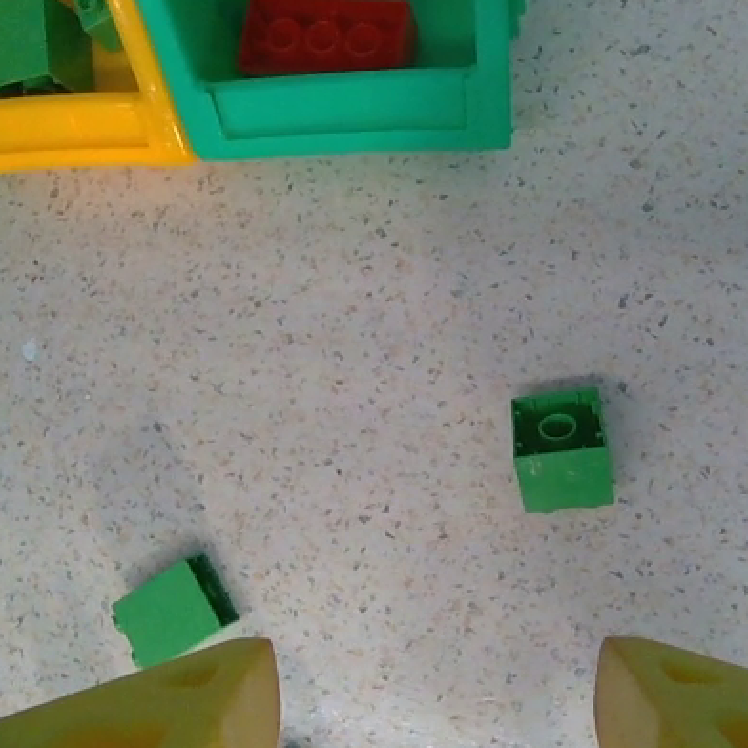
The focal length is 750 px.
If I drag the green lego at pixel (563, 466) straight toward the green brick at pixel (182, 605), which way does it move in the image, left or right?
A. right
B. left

B

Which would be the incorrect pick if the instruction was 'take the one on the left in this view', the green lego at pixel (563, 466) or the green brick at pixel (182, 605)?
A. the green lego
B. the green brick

A

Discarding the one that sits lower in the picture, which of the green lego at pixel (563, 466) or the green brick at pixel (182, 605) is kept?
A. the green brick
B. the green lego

B

